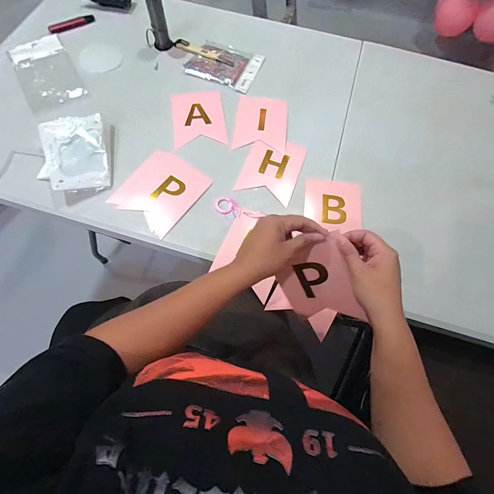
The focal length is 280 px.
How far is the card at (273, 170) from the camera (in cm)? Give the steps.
Edge pixels: (304, 147), (284, 207)
Actual span ≈ 13.9 cm
Span in the image = √((304 - 284)² + (207 - 147)²) = 63 px
Distance from the camera = focal length × actual span / span in the image = 280 × 13.9 / 63 = 61.8 cm
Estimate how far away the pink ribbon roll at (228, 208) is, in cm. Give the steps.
Edge pixels: (214, 207), (239, 207)
Actual span ≈ 5.1 cm
Span in the image = 239 - 214 = 25 px
Distance from the camera = focal length × actual span / span in the image = 280 × 5.1 / 25 = 57.1 cm
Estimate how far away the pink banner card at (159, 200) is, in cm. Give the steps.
Edge pixels: (203, 173), (150, 231)
Actual span ≈ 16.5 cm
Span in the image = √((203 - 150)² + (231 - 173)²) = 79 px
Distance from the camera = focal length × actual span / span in the image = 280 × 16.5 / 79 = 58.5 cm
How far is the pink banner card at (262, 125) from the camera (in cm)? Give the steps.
Edge pixels: (244, 95), (238, 148)
Actual span ≈ 12.4 cm
Span in the image = √((244 - 238)² + (148 - 95)²) = 53 px
Distance from the camera = focal length × actual span / span in the image = 280 × 12.4 / 53 = 65.5 cm
